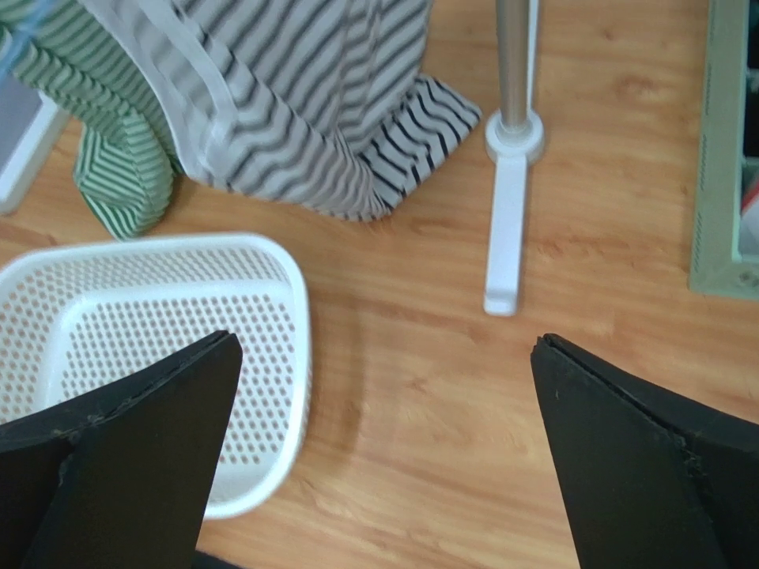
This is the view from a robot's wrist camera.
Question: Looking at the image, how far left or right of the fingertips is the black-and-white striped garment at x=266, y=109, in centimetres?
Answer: left: 6.5 centimetres

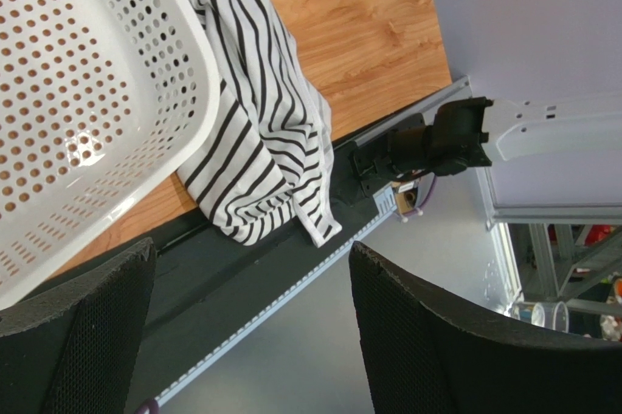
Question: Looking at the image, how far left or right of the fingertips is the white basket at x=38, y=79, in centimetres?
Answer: left: 17.4 centimetres

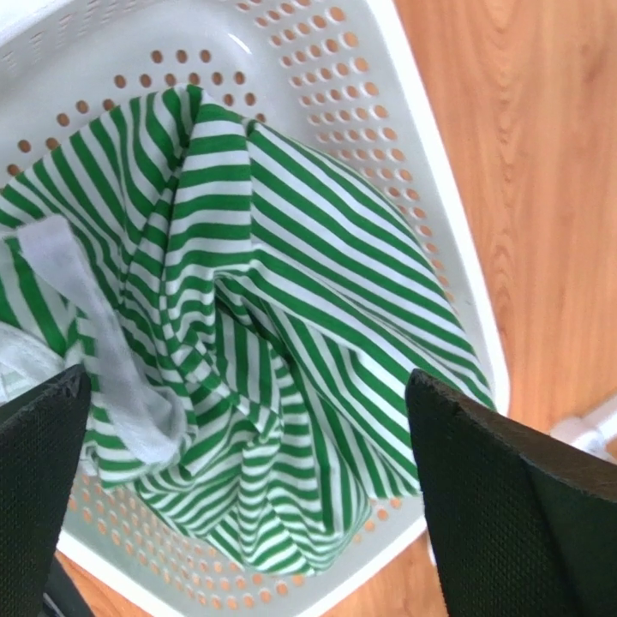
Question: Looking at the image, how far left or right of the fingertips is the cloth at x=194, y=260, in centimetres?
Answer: left: 1.9 centimetres

